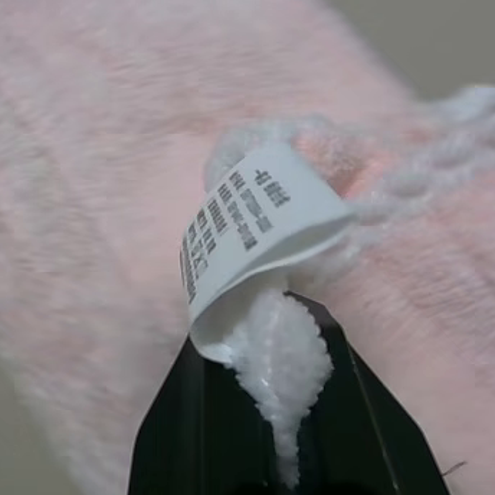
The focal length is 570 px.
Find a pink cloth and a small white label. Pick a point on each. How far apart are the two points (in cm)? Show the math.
Pink cloth: pixel (33, 69), depth ~ 12.6 cm
Small white label: pixel (271, 216), depth ~ 7.3 cm
Gap across the image ~ 5.8 cm
Depth gap = 12.6 - 7.3 = 5.3 cm
Total distance = sqrt(gap across the image**2 + depth gap**2) = sqrt(5.8**2 + 5.3**2) = 7.9 cm
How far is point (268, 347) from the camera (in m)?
0.07
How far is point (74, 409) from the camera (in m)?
0.10
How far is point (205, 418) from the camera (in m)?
0.06
